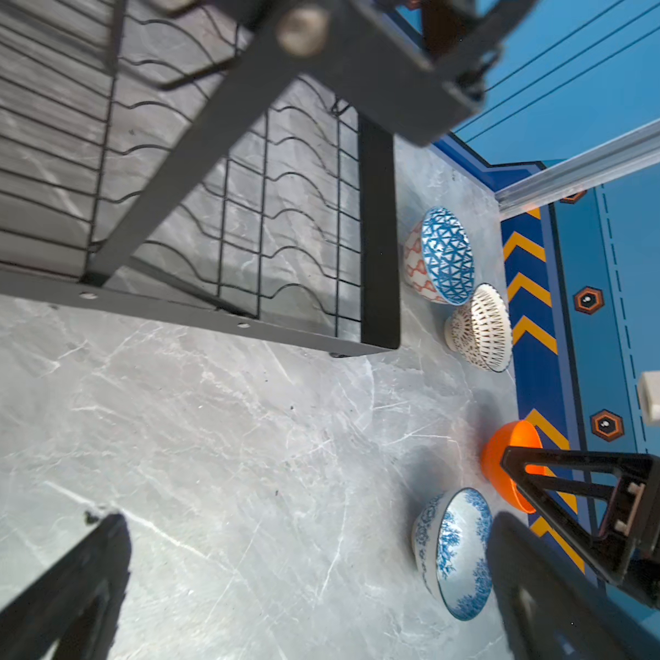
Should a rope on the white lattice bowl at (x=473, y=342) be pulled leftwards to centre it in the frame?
Yes.
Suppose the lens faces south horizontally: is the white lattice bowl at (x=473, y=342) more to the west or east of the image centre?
West.
